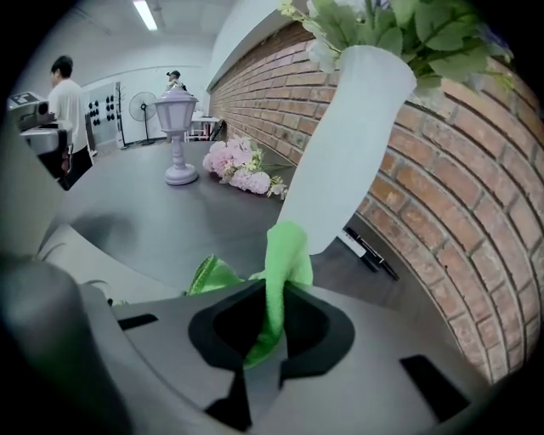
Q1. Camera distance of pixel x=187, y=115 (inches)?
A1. ~6.5 inches.

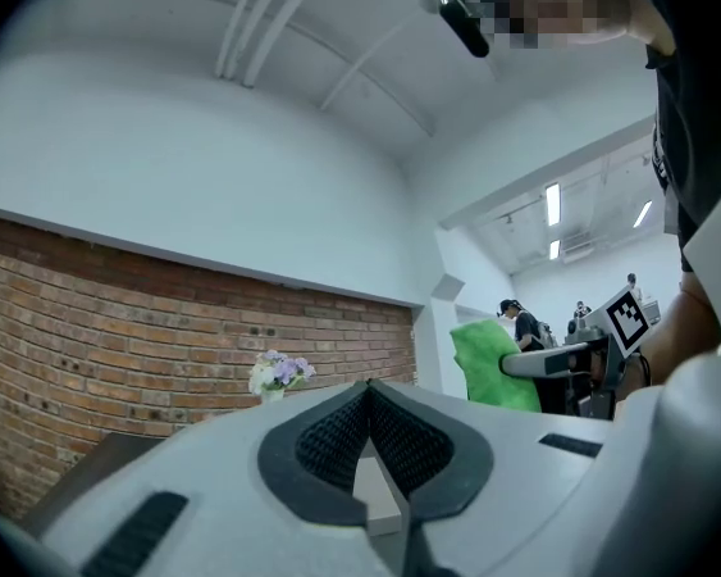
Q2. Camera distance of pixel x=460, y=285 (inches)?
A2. ~59.8 inches.

